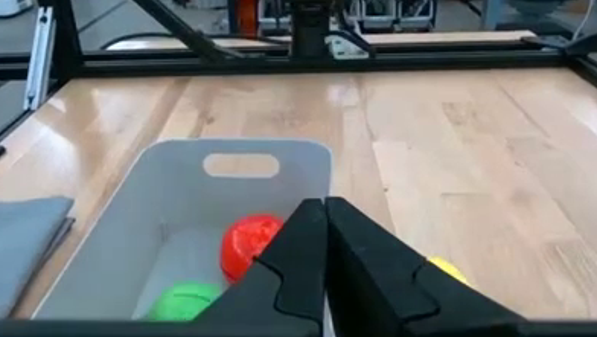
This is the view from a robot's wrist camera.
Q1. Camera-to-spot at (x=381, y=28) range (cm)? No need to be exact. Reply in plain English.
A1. It's 220 centimetres away.

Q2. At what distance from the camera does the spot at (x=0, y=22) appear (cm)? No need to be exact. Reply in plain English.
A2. 357 centimetres.

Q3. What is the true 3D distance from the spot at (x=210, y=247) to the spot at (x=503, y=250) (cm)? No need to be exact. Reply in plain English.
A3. They're about 22 centimetres apart.

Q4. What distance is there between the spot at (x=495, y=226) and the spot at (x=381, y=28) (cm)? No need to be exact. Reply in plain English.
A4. Looks like 193 centimetres.

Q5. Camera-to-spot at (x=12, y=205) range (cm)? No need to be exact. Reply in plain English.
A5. Somewhere near 41 centimetres.

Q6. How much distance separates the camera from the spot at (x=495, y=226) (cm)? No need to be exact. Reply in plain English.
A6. It's about 41 centimetres away.

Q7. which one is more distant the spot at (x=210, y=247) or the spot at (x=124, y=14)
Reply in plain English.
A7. The farther one is the spot at (x=124, y=14).

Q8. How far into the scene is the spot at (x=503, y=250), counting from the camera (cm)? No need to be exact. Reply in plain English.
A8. Roughly 38 centimetres.

